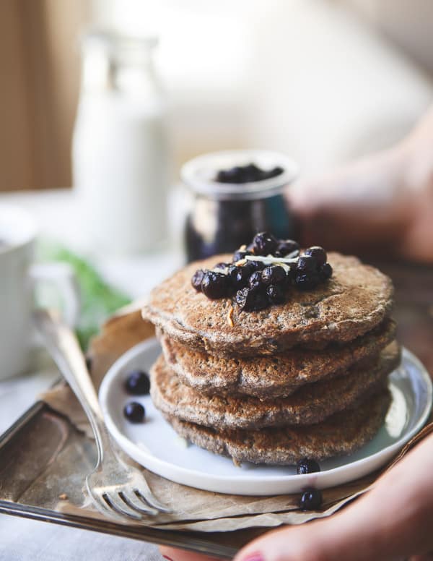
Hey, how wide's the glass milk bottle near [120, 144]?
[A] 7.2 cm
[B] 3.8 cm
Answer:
[A] 7.2 cm
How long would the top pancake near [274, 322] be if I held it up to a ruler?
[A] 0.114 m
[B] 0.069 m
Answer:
[A] 0.114 m
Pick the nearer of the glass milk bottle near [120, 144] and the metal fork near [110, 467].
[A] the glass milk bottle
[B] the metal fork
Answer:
[B] the metal fork
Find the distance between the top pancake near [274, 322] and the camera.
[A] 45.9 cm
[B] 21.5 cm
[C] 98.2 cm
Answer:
[A] 45.9 cm
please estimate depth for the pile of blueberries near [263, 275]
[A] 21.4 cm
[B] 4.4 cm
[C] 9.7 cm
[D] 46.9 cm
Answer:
[D] 46.9 cm
